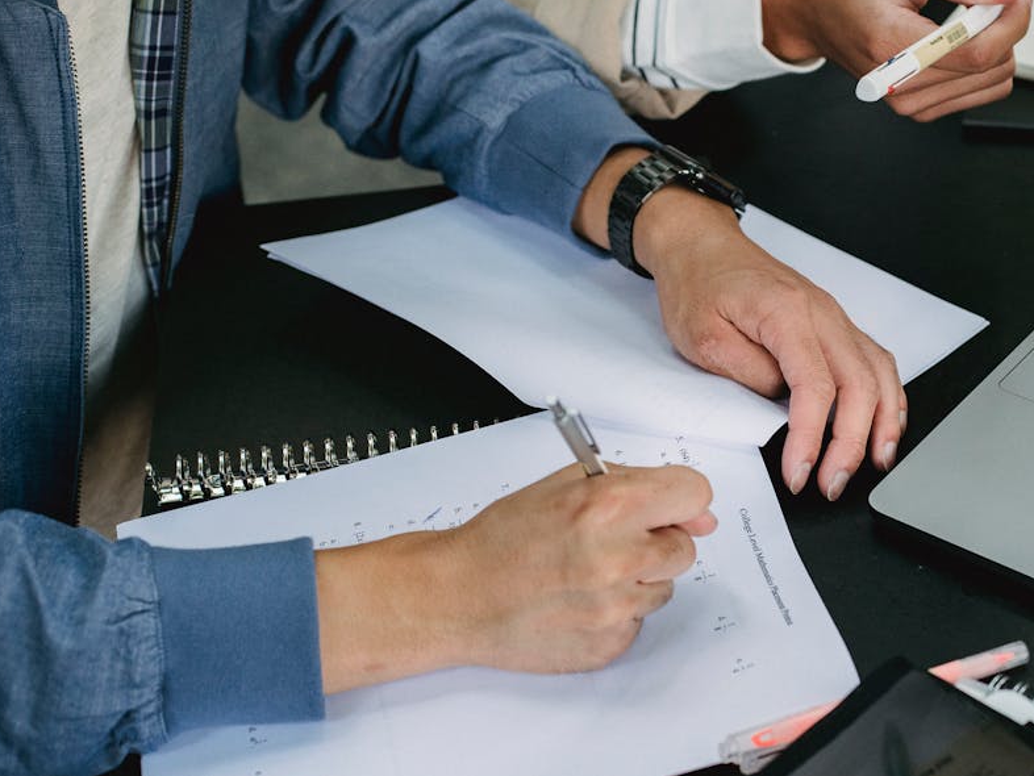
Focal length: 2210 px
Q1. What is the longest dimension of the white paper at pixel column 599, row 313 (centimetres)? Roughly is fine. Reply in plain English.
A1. Approximately 38 centimeters.

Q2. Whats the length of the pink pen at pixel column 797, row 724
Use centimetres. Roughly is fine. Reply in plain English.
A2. About 14 centimeters, I think.

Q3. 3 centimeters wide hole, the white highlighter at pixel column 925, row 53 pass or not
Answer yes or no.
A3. Yes

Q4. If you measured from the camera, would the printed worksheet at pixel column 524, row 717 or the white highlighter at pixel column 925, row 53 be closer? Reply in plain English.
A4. Looks like the printed worksheet.

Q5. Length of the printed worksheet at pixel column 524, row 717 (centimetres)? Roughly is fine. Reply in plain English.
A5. I'd guess 31 centimeters.

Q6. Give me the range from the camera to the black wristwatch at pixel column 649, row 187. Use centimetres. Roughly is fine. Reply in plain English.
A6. That's 119 centimeters.

